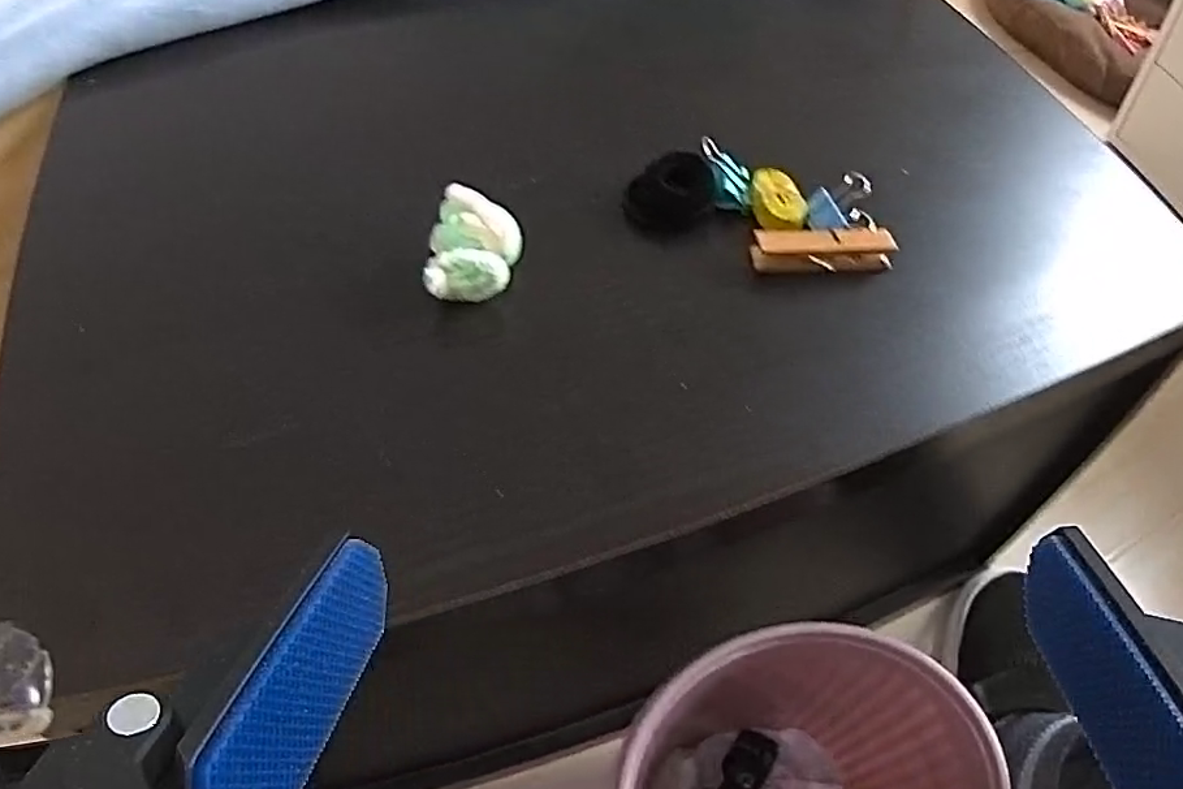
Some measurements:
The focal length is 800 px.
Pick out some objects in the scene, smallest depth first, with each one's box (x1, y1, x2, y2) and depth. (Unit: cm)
1. wooden clothespin: [750, 228, 898, 275]; 32.9 cm
2. black hair tie: [622, 151, 717, 233]; 33.1 cm

